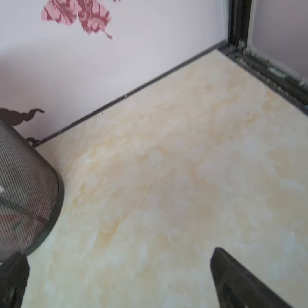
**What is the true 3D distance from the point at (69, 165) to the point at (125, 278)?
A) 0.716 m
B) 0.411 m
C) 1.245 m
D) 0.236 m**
D

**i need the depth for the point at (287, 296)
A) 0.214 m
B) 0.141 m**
A

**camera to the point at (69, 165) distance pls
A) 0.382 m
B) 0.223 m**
A

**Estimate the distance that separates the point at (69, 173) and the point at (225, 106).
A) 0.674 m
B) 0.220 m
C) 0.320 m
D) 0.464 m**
C

